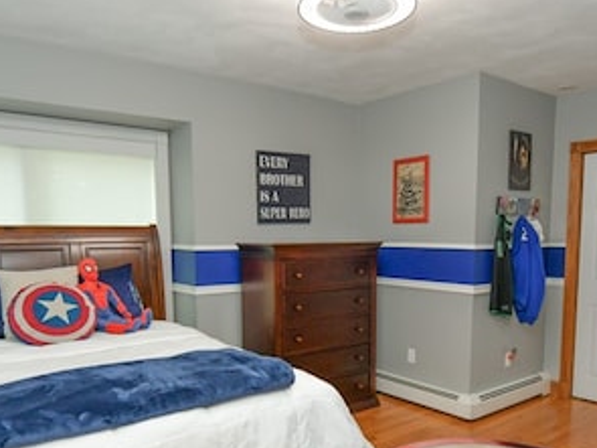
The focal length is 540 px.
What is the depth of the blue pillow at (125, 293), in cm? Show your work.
Endpoints: (121, 264), (137, 317)
Actual size ≈ 32.7 cm
Size in pixels = √((137 - 121)² + (317 - 264)²) = 55 px
Depth = focal length × actual size / size in pixels = 540 × 32.7 / 55 = 321.1 cm
